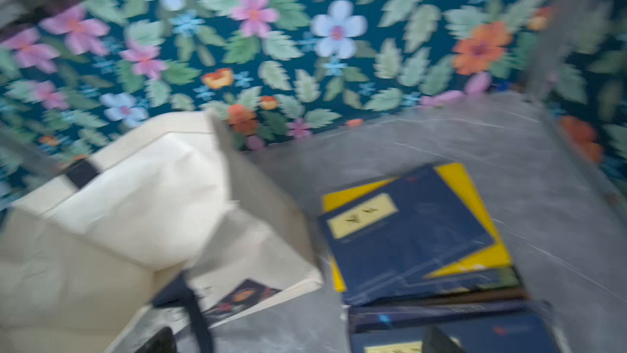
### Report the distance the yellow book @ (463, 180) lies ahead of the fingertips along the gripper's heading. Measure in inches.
Approximately 10.1in.

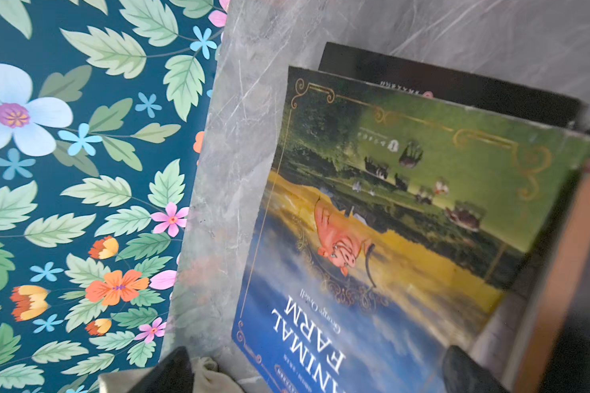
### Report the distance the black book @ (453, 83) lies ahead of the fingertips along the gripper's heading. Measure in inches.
Approximately 3.2in.

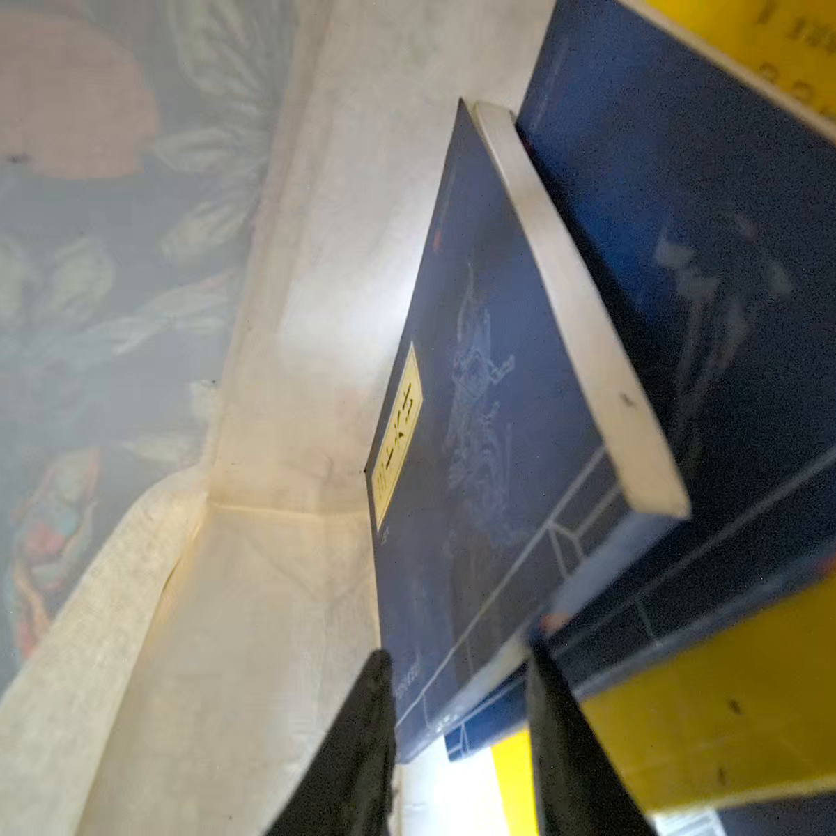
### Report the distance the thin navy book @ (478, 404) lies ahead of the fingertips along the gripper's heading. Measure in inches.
Approximately 1.4in.

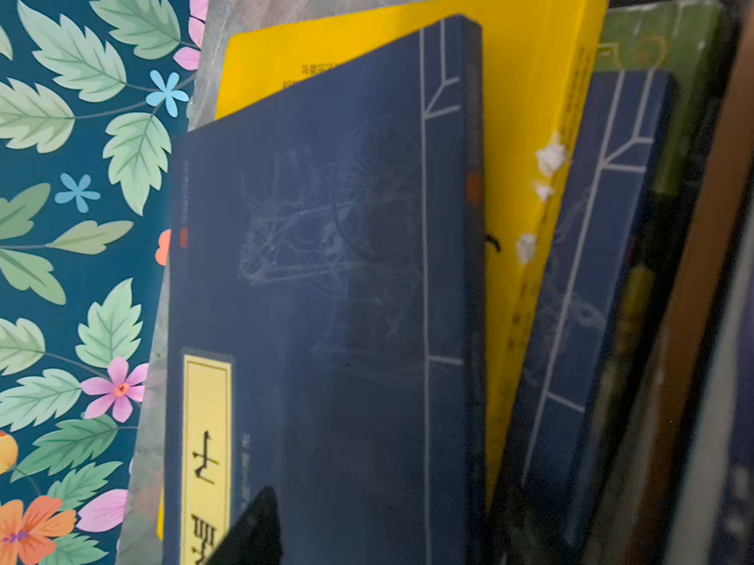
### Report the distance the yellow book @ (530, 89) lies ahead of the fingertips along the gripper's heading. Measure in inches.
Approximately 1.3in.

